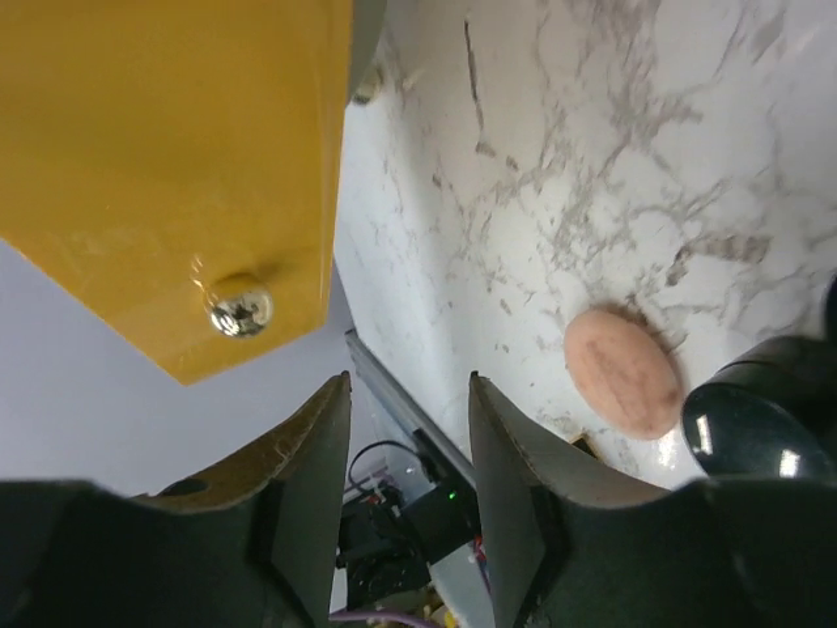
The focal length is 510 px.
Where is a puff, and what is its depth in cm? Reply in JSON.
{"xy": [621, 370], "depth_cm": 20.8}
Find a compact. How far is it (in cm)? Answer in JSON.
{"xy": [735, 421], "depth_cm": 14.1}
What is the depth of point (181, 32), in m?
0.088
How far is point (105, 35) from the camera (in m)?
0.082
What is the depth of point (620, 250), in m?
0.199
